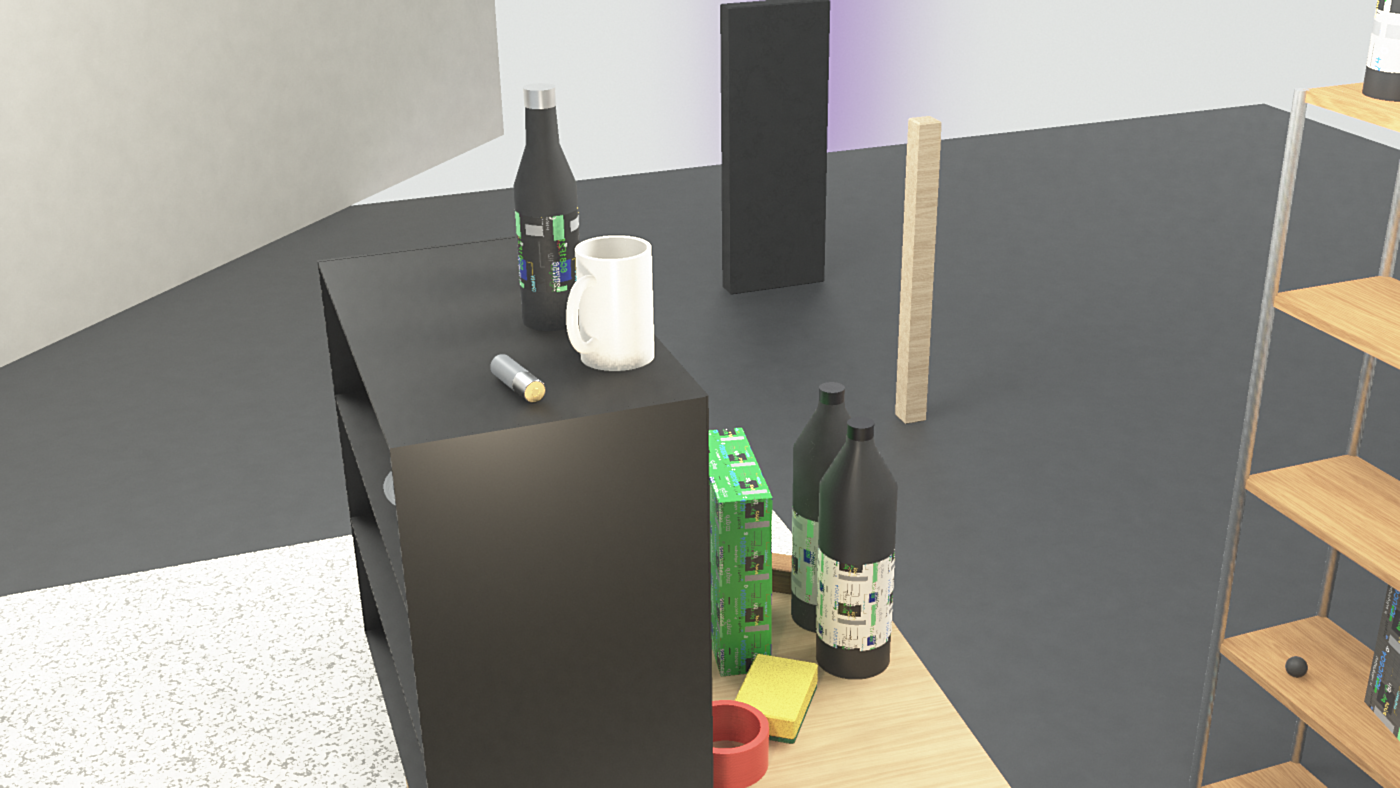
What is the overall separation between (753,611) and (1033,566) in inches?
72.24

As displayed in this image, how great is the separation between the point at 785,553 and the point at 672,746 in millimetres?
592

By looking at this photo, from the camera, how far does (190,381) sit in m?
4.434

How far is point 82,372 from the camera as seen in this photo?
4.506 meters

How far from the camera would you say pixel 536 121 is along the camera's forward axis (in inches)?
54.62

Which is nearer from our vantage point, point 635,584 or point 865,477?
point 635,584

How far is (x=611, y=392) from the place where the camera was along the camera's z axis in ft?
4.347

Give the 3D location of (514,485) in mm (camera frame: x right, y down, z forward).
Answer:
(-158, 78, 1283)

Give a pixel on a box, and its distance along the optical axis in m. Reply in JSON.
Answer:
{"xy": [739, 553], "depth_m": 1.694}

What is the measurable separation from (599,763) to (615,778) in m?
0.027

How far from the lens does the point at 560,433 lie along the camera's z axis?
4.193ft

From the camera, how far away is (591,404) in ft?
4.274

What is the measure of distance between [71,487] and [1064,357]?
2.797m

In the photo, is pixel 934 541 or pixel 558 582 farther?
pixel 934 541

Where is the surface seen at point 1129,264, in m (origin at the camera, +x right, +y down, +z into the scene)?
(1.495, -0.451, 5.236)

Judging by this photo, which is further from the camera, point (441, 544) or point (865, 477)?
point (865, 477)

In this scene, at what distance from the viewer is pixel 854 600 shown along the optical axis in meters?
1.706

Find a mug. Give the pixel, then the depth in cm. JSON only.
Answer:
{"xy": [612, 303], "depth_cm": 134.0}

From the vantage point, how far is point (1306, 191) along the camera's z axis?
5.978m
